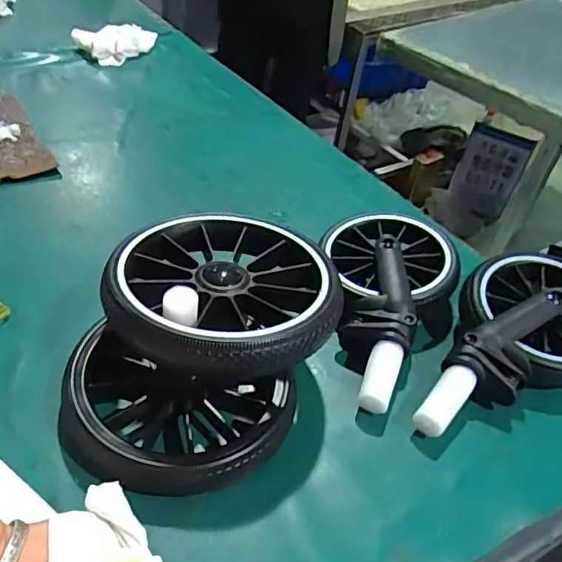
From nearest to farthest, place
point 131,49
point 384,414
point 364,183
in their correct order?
point 384,414 < point 364,183 < point 131,49

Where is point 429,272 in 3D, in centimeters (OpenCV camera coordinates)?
(16.5, -0.6, 65.4)

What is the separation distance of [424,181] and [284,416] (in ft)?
5.30

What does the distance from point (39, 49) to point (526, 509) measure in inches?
45.93

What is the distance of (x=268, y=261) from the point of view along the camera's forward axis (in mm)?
556

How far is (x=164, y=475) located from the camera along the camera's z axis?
448mm

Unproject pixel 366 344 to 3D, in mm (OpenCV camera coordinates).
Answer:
(89, 71, 595)

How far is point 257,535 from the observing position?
0.45 m

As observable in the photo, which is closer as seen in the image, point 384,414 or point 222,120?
point 384,414

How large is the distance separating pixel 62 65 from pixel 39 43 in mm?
107

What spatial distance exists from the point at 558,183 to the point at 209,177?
1.88 meters

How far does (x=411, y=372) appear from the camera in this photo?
62.5 centimetres

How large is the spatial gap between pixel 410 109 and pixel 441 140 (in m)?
0.27

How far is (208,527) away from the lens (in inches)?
17.56

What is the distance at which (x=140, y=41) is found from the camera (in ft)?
3.68

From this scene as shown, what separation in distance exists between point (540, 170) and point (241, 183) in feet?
2.77

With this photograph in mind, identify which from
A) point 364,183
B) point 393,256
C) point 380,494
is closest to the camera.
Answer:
point 380,494

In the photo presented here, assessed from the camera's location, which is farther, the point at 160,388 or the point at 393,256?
the point at 393,256

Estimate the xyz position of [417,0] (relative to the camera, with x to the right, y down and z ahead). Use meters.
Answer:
(0.375, -0.790, 1.740)

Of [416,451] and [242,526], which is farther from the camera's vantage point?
[416,451]

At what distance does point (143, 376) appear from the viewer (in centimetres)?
51.6

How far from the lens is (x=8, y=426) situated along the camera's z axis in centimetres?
48.1

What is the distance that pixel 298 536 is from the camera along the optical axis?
453mm
